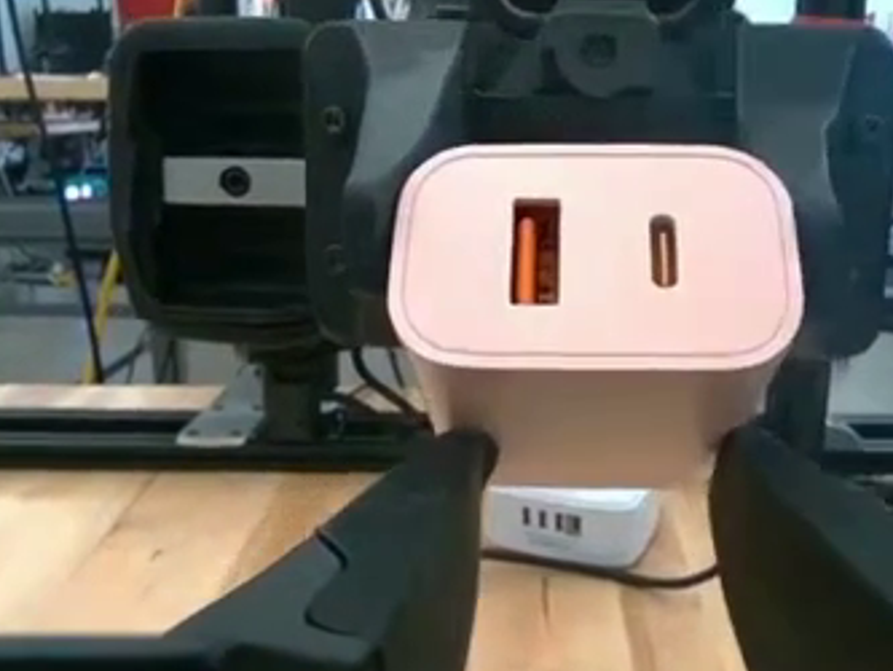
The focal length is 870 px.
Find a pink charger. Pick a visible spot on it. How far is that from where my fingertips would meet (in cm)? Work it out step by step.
Where the fingertips would meet: pixel (607, 468), depth ≈ 11.0 cm
Pink charger: pixel (596, 253), depth ≈ 9.6 cm
Forward = object depth - fingertip depth = 9.6 - 11.0 = -1.4 cm
Right of the fingertips ≈ -0.2 cm
Down from the fingertips ≈ -2.6 cm
Distance = √(forward² + right² + down²) = √((-1.4)² + (-0.2)² + (-2.6)²) = 3.0 cm
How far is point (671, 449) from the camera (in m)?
0.106
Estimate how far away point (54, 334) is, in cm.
322.8
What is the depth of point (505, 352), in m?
0.091
